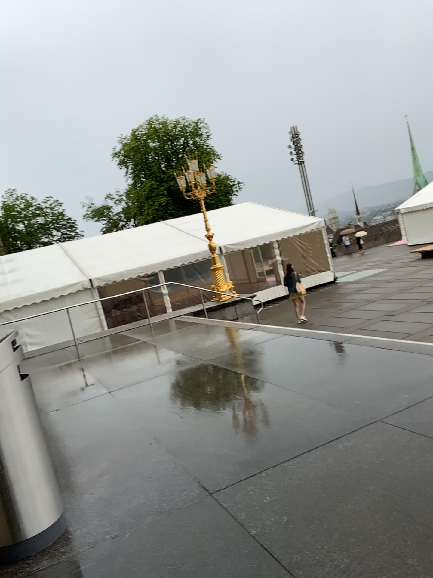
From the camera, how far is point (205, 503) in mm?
2922

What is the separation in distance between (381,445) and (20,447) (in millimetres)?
2231

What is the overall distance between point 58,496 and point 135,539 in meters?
0.85

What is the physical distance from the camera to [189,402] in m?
4.80

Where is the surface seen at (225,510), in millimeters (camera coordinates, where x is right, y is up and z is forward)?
(47, -1289, 2793)

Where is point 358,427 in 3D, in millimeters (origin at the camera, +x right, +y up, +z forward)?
(1027, -1012, 3508)

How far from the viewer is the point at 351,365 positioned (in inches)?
196

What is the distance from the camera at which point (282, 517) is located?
102 inches

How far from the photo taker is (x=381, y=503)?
8.23 feet

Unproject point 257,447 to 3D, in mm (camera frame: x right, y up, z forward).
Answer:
(291, -1169, 3535)

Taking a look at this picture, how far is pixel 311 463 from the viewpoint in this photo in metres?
3.12

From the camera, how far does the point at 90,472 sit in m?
3.69

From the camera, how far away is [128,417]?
472 centimetres

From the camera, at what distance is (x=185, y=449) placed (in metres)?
3.76
